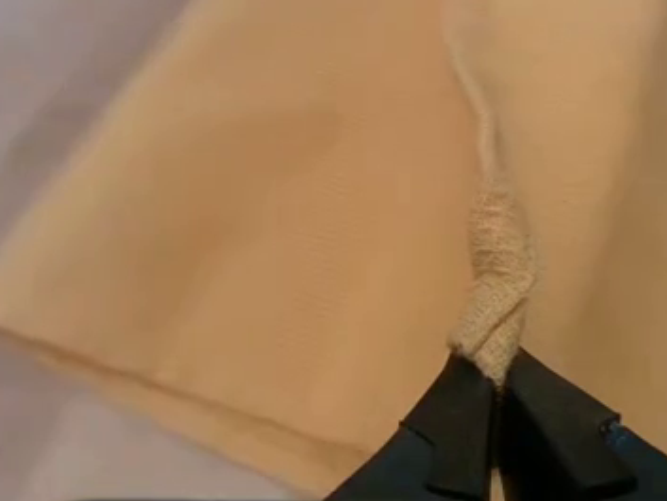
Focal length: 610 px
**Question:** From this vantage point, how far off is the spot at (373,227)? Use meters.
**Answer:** roughly 0.28 m

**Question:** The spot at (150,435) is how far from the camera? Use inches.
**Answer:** roughly 10 in

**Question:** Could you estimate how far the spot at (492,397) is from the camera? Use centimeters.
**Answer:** roughly 8 cm

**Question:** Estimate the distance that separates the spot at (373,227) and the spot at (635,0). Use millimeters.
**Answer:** roughly 225 mm

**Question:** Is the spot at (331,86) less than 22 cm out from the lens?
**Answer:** no

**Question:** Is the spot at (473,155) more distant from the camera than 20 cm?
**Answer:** yes

